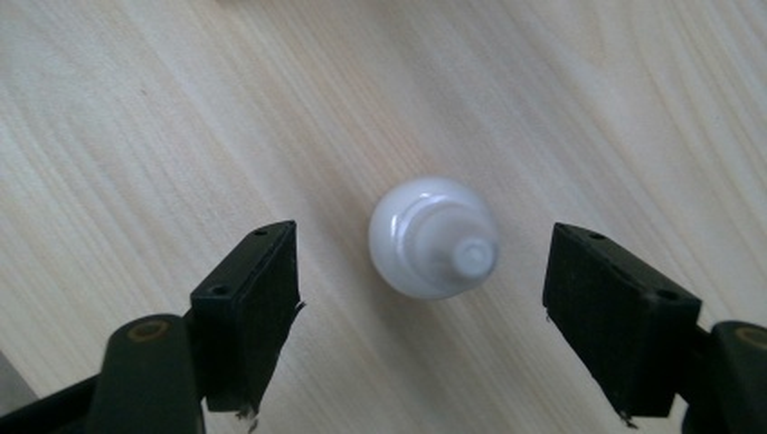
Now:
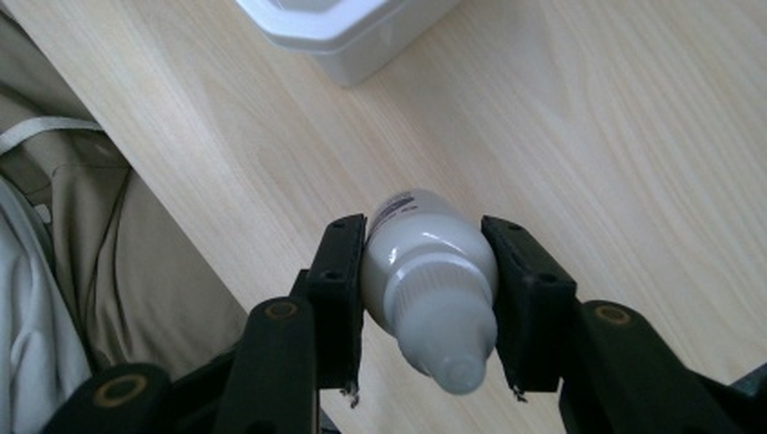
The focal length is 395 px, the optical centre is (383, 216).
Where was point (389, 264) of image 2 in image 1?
moved
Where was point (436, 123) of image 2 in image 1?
[382, 68]
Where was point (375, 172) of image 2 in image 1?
[276, 150]
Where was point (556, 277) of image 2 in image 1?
on the gripper
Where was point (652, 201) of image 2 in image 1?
[740, 204]
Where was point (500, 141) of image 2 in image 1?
[490, 101]
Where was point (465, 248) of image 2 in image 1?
moved
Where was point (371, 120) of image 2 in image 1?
[270, 60]
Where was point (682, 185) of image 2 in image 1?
out of view
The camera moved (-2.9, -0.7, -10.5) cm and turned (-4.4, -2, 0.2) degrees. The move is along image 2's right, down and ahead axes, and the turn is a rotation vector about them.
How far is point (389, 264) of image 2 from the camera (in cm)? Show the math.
Match in image 1: it moved, so can't triangulate
Estimated depth: about 8.6 cm
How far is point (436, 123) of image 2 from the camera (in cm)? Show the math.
Match in image 1: (382, 68)
Lens distortion: small
With the camera's turn undone = (382, 68) rotated by (4.4, 2, -0.2) degrees = (395, 32)
Parallax in y = 32 - 123 = -91 px
Pixels from centre = 32 - 216 = -184 px
Depth = (focal length * move down - pixels from centre * move ahead) / parallax = (395 * (-0.7) - (-184) * (-10.5)) / (-91) = (-276.5 - 1932) / (-91) = -2208.5 / (-91) = 24.3 cm
